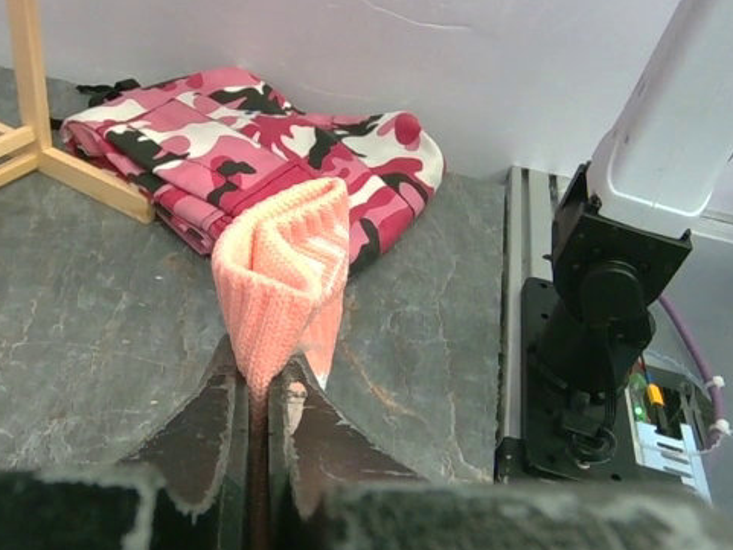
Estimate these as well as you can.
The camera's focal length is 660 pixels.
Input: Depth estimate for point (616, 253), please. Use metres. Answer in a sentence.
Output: Point (616, 253) sits about 0.405 m away.
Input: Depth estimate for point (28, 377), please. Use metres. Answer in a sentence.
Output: Point (28, 377) sits about 0.402 m away.
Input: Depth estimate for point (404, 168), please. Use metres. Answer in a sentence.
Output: Point (404, 168) sits about 0.629 m away.
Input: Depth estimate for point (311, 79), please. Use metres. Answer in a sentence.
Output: Point (311, 79) sits about 0.725 m away.
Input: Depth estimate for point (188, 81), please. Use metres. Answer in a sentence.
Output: Point (188, 81) sits about 0.669 m away.
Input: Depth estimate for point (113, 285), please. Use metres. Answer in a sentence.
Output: Point (113, 285) sits about 0.483 m away.
